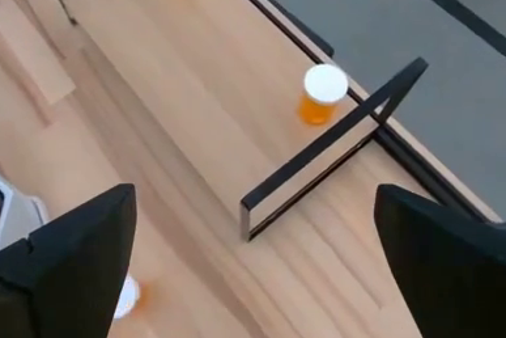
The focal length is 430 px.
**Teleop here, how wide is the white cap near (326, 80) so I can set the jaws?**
4.5cm

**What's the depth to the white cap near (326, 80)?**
43.8cm

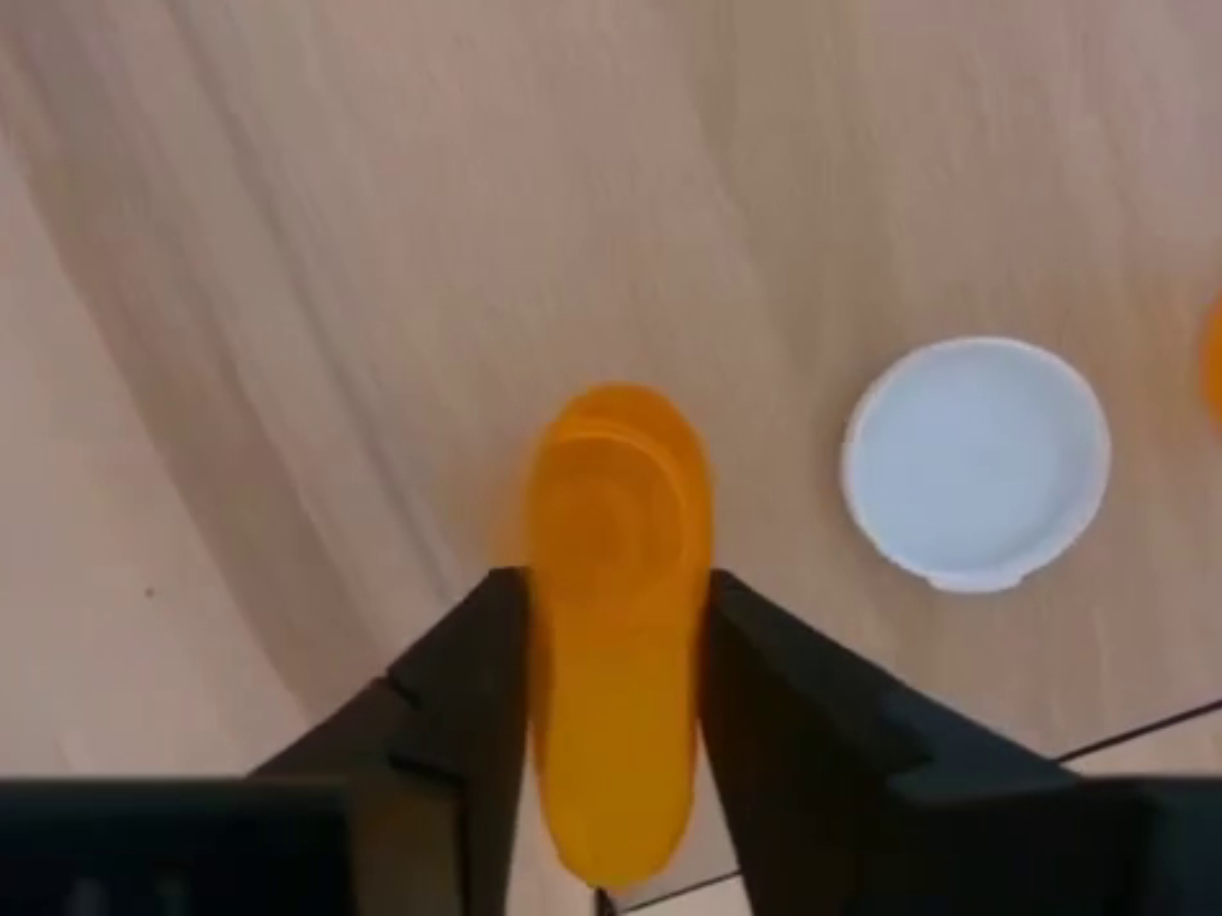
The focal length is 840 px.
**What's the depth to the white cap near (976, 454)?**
15.4cm

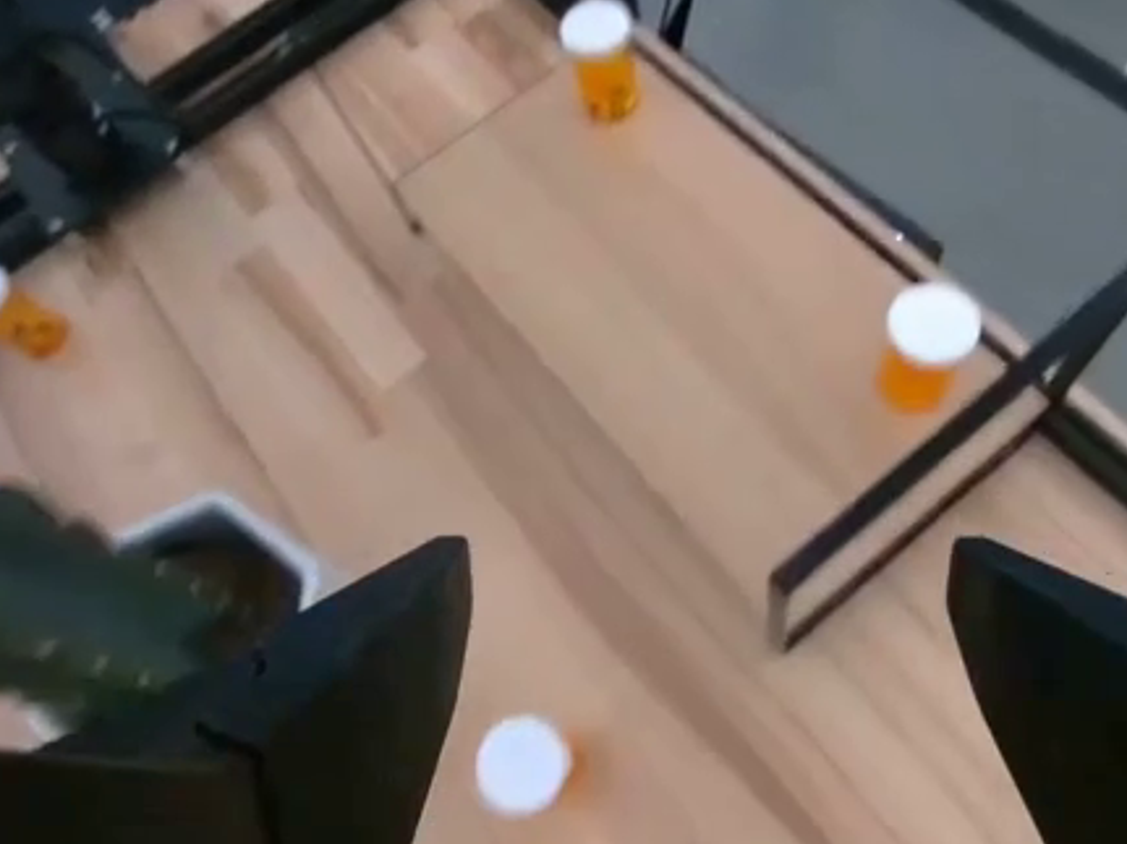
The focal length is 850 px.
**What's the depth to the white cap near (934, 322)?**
42.0cm

